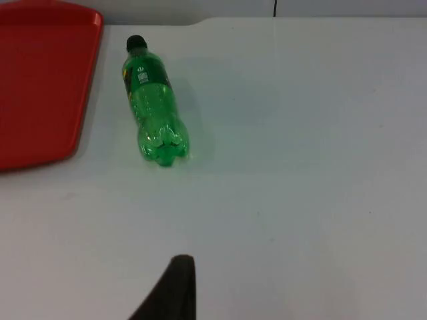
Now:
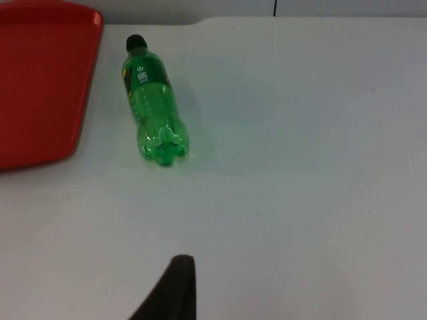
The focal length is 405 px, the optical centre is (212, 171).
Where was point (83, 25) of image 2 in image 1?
[83, 26]
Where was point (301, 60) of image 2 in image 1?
[301, 60]
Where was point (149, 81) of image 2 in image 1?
[150, 82]
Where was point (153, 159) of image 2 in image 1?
[154, 159]
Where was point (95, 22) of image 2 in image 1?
[95, 23]
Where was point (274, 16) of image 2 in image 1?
[274, 16]
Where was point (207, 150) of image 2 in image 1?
[207, 150]
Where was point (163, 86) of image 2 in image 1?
[163, 86]
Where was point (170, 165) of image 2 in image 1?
[170, 165]
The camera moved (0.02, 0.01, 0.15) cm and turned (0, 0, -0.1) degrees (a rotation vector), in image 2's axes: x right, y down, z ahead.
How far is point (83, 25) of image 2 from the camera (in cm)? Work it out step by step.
In image 1: (83, 26)
Lens distortion: small
With the camera's turn undone = (83, 26) rotated by (0, 0, 0.1) degrees = (83, 26)
Disparity in y = 26 − 25 = 1 px, too small to triangulate
Depth by eye ≈ 70.1 cm
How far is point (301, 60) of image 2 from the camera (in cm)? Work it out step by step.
In image 1: (301, 60)
Lens distortion: small
With the camera's turn undone = (301, 60) rotated by (0, 0, 0.1) degrees = (301, 60)
Disparity in x = 301 − 301 = 0 px, too small to triangulate
Depth by eye ≈ 64.0 cm
